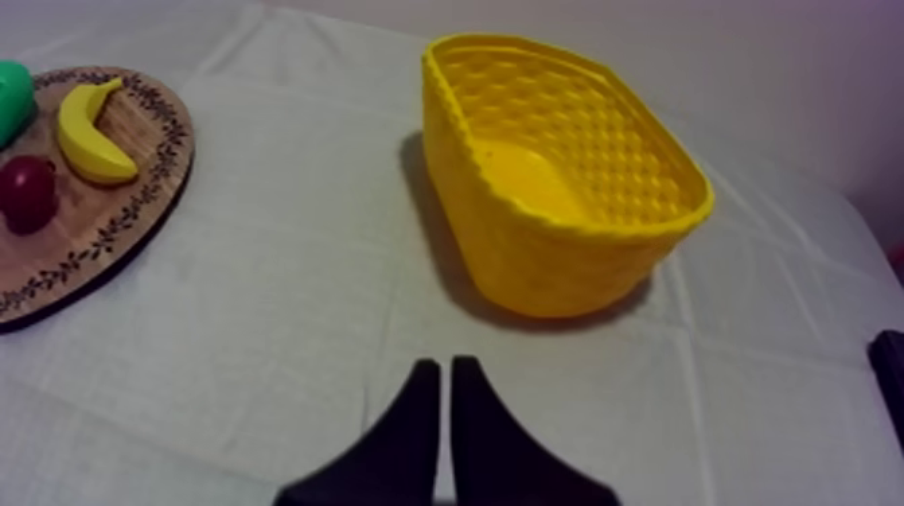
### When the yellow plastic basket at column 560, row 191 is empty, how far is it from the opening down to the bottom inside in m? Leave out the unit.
0.10

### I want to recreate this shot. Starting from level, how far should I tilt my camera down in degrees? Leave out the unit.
45

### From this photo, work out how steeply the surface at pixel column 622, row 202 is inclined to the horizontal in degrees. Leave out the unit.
78

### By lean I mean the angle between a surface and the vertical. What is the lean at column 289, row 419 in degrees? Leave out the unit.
90

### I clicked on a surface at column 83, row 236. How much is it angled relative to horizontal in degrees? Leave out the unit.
11

